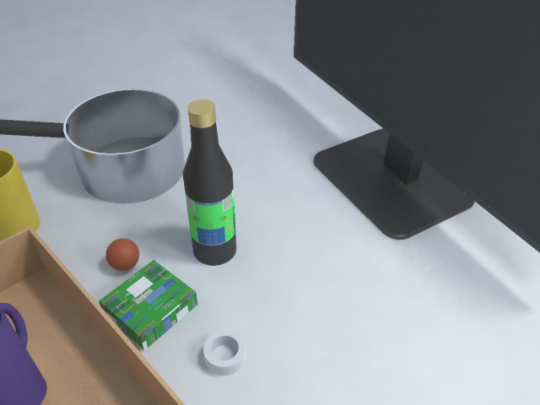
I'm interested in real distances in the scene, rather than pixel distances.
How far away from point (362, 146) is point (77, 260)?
0.480 m

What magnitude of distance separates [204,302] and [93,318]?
5.27 inches

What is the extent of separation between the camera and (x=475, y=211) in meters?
0.795

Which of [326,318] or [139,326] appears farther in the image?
[326,318]

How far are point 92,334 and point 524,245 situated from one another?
1.919ft

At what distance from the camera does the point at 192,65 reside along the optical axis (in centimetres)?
110.3

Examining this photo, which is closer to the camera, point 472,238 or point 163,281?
point 163,281

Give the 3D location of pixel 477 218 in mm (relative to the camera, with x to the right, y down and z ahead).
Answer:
(306, 23, 785)

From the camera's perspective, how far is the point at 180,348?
62.4 cm

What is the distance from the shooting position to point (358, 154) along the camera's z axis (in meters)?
0.876

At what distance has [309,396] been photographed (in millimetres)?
583

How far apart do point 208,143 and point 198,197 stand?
71 millimetres

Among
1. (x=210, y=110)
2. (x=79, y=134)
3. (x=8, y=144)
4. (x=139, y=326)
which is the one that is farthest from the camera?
(x=8, y=144)

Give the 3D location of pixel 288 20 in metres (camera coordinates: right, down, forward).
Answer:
(0.043, -0.429, 1.259)

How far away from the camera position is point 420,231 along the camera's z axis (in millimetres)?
759

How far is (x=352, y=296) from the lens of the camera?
681 mm

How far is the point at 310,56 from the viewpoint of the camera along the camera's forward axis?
2.991ft
